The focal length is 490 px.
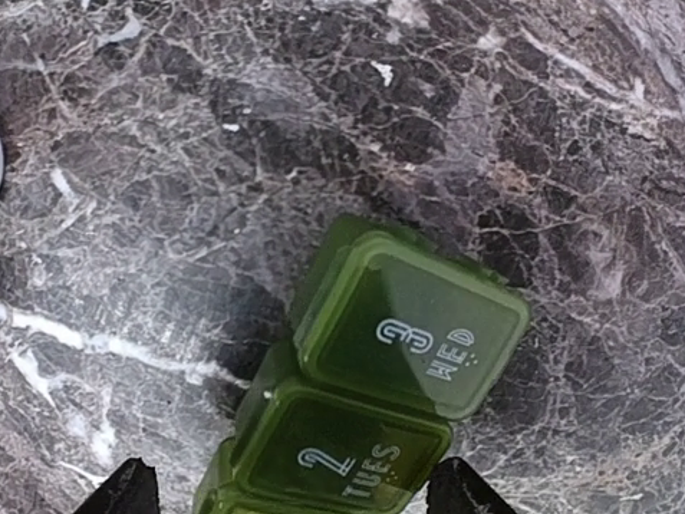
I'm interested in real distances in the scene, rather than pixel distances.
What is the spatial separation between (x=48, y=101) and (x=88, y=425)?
89 mm

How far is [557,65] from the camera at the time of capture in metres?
0.100

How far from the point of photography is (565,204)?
106 millimetres

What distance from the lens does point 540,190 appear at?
0.105m

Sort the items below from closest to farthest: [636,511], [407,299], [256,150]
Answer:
[407,299]
[256,150]
[636,511]

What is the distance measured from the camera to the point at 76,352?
0.116 m

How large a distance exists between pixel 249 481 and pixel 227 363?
0.033 metres

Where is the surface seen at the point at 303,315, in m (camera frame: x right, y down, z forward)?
(-0.007, 0.011, 0.090)

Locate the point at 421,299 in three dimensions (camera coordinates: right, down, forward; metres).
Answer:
(0.014, 0.007, 0.084)

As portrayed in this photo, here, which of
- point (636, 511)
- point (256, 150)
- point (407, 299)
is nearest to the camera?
point (407, 299)

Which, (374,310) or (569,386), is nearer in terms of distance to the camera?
(374,310)

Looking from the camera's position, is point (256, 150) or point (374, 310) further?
point (256, 150)

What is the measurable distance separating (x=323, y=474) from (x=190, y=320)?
48 mm

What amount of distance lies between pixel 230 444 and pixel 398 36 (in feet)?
0.309

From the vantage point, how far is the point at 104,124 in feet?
0.339

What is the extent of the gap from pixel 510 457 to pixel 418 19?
110 millimetres

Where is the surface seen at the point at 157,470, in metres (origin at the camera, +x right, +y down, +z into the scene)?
(-0.050, 0.060, 0.122)

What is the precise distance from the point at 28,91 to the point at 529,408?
0.151 meters

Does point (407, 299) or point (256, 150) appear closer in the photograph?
point (407, 299)

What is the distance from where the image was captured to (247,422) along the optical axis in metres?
0.090

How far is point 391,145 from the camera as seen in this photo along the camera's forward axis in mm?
104

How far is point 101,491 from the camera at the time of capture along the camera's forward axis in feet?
0.245

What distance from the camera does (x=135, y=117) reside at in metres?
0.103
